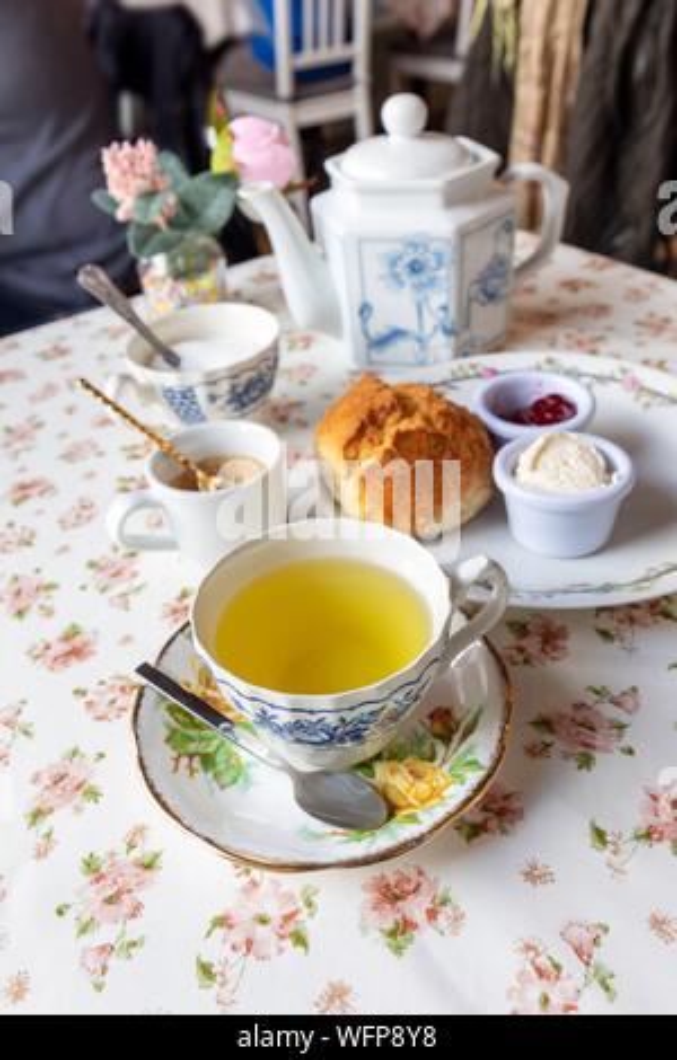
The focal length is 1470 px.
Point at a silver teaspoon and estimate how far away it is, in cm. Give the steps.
Location: (308, 788)
Opposite edges: (136, 670), (380, 826)
Apparent size = √((380 − 136)² + (826 − 670)²) = 290 px
Real size ≈ 10.9 cm
Depth = focal length × real size / apparent size = 1470 × 10.9 / 290 = 55.3 cm
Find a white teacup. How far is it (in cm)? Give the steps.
Location: (359, 707)
Opposite edges: (224, 695), (499, 567)
Apparent size = √((499 − 224)² + (695 − 567)²) = 303 px
Real size ≈ 11.4 cm
Depth = focal length × real size / apparent size = 1470 × 11.4 / 303 = 55.3 cm
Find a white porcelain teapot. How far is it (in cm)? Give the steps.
Location: (409, 244)
Opposite edges: (283, 280), (567, 199)
Apparent size = √((567 − 283)² + (280 − 199)²) = 295 px
Real size ≈ 16.7 cm
Depth = focal length × real size / apparent size = 1470 × 16.7 / 295 = 83.2 cm
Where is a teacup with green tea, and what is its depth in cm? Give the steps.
Location: (335, 634)
Opposite edges: (206, 664), (506, 592)
Apparent size = √((506 − 206)² + (664 − 592)²) = 309 px
Real size ≈ 12.3 cm
Depth = focal length × real size / apparent size = 1470 × 12.3 / 309 = 58.5 cm
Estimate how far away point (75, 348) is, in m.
0.951
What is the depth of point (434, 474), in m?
0.675
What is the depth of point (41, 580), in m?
0.715
